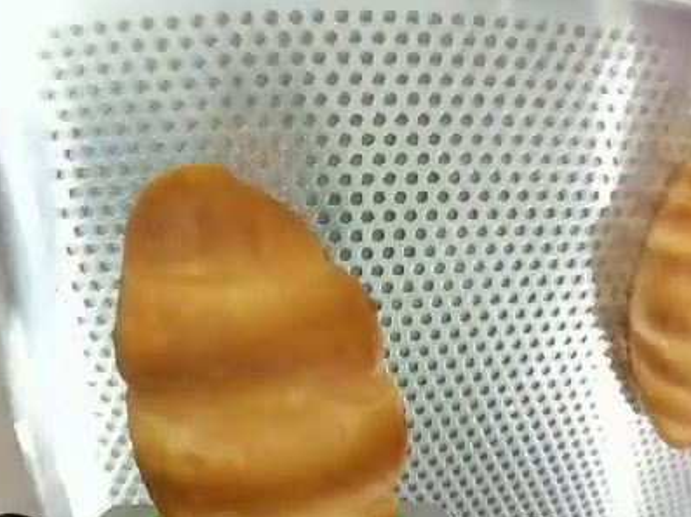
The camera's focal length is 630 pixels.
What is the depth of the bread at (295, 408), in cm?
9.8
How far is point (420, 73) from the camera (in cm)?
21.0
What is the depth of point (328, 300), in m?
0.093
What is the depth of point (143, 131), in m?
0.211
